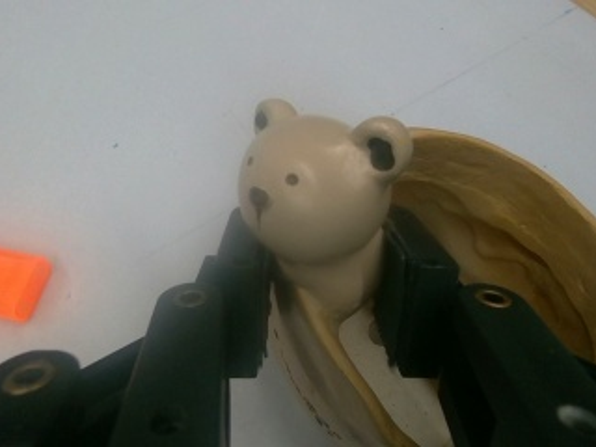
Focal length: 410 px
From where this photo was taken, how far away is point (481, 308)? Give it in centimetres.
about 6.8 cm
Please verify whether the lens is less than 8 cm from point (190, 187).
nope
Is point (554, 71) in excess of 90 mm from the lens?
yep
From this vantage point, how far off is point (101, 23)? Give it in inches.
about 8.5 in
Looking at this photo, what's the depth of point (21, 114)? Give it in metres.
about 0.186 m
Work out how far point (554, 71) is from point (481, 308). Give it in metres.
about 0.213 m
